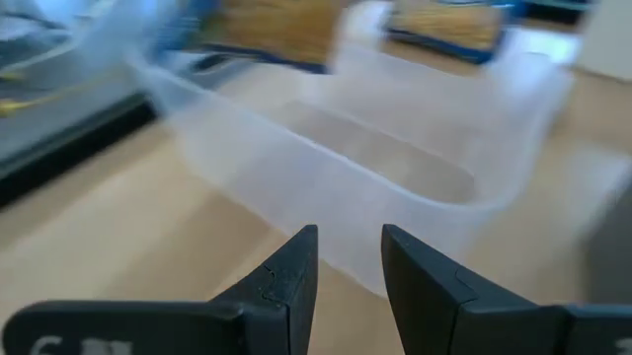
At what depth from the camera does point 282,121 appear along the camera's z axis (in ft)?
0.881

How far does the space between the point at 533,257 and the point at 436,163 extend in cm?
8.6

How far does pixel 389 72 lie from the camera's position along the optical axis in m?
0.334

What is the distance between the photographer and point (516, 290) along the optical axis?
166 millimetres

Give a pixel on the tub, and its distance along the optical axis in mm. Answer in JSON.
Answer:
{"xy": [395, 168], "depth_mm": 230}

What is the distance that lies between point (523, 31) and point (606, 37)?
12.1 centimetres

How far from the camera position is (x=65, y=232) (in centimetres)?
18.5

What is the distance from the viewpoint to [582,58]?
0.327 m

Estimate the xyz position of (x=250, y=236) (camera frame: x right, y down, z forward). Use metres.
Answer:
(-0.040, 0.032, 0.186)

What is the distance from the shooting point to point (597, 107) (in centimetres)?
28.2

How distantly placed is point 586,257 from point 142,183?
274 millimetres

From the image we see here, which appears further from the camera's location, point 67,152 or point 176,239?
point 67,152

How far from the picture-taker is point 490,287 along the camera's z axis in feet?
0.211

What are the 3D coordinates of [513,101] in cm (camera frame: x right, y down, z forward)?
(18.2, -7.5, 29.5)

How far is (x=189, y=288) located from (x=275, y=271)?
0.371ft

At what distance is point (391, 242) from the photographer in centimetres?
9.3

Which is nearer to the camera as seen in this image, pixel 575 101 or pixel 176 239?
pixel 176 239

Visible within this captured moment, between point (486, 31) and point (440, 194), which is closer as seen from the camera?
point (440, 194)
